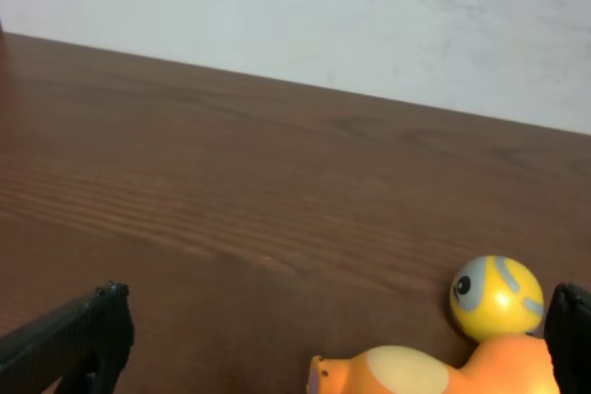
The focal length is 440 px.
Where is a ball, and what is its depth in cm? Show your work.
Pixel: (495, 294)
Endpoints: (450, 304), (540, 289)
Size in pixels = sqrt((540 - 450)^2 + (304 - 289)^2) = 91 px
Real size: about 5.6 cm
Distance = focal length * real size / size in pixels = 440 * 5.6 / 91 = 27.1 cm
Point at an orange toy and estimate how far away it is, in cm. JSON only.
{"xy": [509, 367], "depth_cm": 21.3}
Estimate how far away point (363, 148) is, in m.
0.496
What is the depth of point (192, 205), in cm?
37.4
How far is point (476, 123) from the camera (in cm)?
58.6
